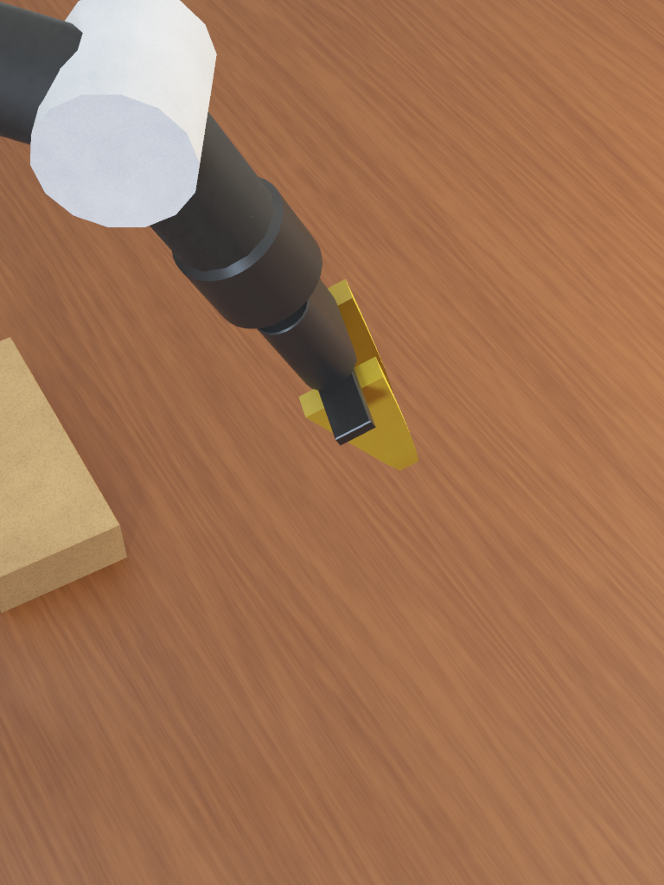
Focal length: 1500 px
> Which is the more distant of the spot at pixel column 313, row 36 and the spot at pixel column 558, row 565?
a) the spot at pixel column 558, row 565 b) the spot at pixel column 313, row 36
b
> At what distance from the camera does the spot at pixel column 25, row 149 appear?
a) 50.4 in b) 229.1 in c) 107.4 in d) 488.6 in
a
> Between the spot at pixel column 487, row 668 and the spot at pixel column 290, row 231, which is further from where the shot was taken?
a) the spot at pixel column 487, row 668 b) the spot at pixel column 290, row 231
a
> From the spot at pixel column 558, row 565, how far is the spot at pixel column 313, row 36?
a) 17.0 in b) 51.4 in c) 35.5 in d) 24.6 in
d
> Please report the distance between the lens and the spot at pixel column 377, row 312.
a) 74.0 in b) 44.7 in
b
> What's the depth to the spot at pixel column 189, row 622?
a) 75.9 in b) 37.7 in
b
